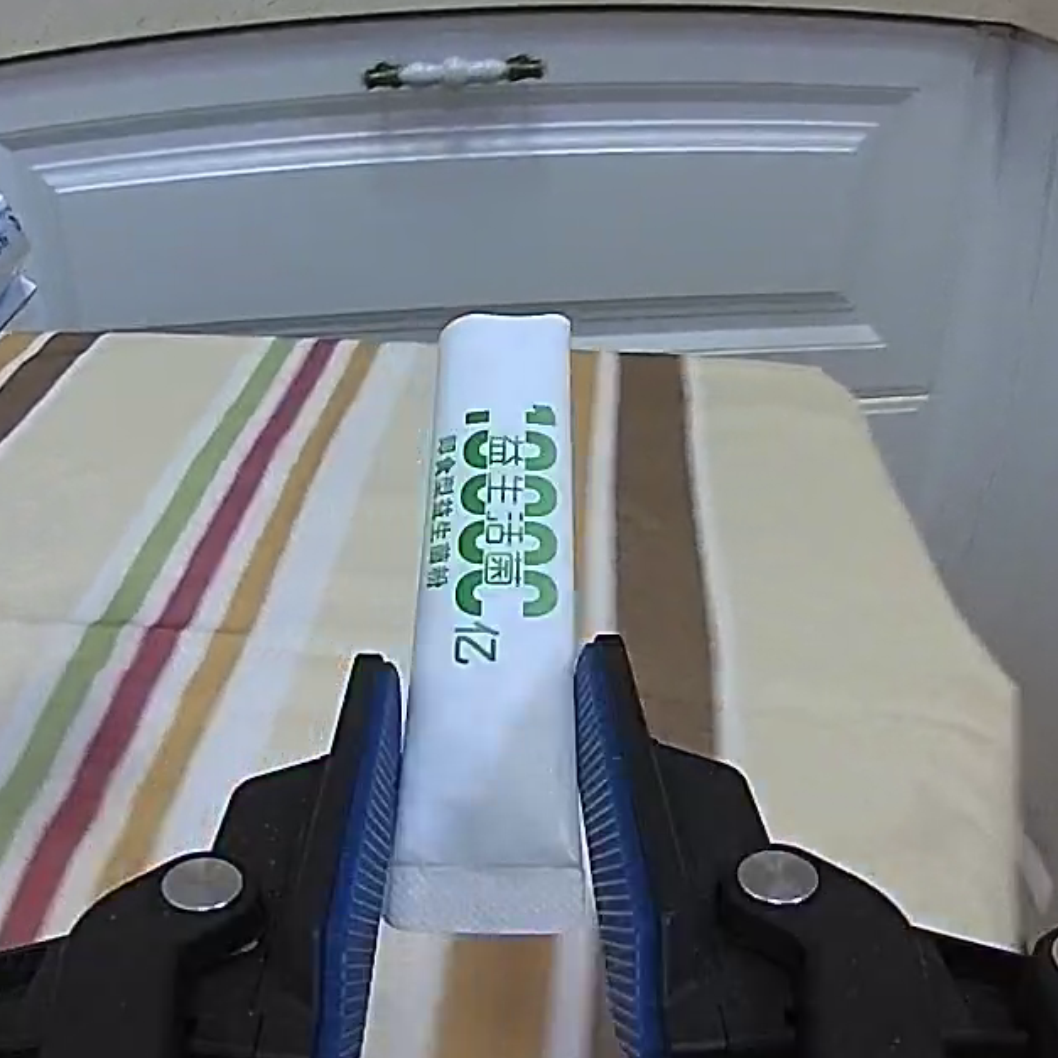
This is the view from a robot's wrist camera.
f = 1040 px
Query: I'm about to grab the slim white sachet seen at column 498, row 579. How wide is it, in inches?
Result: It's about 0.8 inches across.
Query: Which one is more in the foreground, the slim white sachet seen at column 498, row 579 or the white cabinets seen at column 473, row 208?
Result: That would be the slim white sachet.
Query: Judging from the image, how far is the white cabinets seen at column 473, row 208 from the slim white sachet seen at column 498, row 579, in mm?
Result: That's roughly 603 millimetres.
